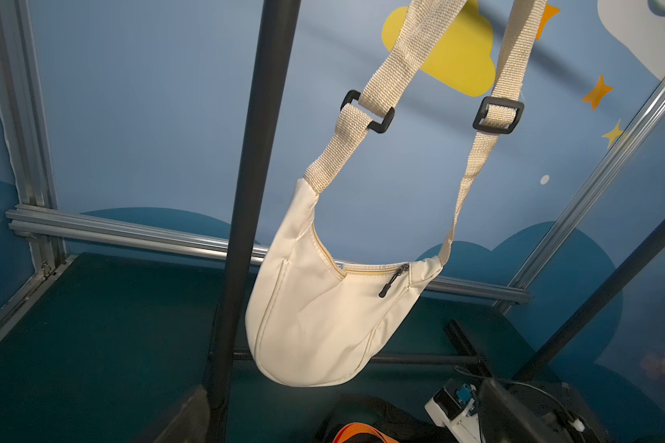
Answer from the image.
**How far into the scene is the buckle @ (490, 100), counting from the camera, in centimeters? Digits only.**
21.6

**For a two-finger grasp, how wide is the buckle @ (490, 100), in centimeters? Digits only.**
3.4

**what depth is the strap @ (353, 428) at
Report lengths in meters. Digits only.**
0.376

